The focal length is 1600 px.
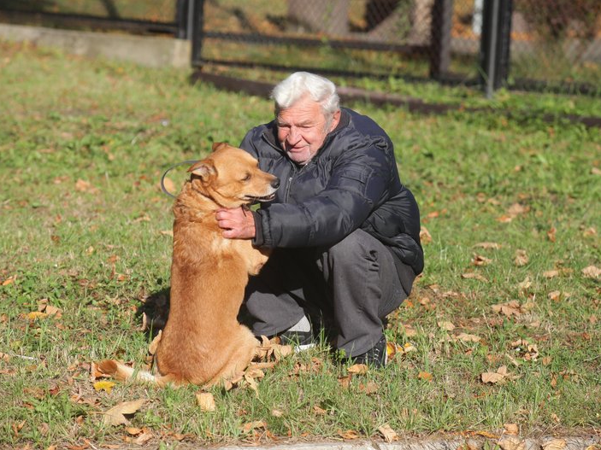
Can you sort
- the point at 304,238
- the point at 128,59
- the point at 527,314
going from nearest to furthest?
the point at 304,238 → the point at 527,314 → the point at 128,59

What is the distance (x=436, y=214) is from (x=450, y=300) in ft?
12.0

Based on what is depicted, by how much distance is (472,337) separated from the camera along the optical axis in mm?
9822

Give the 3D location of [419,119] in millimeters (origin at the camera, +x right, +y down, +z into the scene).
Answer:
(1476, -1317, 19935)

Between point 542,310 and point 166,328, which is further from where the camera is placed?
point 542,310

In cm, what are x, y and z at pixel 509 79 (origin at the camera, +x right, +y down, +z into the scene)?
(273, -189, 2093)

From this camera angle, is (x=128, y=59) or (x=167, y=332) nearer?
(x=167, y=332)

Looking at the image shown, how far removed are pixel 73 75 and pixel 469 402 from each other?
16.1 meters

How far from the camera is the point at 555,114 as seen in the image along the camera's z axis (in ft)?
62.9

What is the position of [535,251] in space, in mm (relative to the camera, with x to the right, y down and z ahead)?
(1856, 209, 12681)

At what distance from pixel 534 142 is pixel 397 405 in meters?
10.7

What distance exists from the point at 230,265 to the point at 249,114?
445 inches

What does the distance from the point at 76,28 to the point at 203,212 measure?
20.8 metres

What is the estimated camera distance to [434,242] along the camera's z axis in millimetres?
12908

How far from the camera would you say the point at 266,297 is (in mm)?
9389

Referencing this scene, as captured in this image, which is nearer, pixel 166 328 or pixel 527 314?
pixel 166 328

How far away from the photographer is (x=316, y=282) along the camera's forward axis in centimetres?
928

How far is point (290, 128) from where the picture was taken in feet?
28.5

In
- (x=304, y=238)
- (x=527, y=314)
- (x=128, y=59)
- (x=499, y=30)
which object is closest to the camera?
(x=304, y=238)

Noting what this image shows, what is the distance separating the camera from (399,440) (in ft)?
24.6

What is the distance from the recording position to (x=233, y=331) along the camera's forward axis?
822 centimetres

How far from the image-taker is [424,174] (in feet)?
53.3

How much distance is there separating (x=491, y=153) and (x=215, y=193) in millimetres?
9561
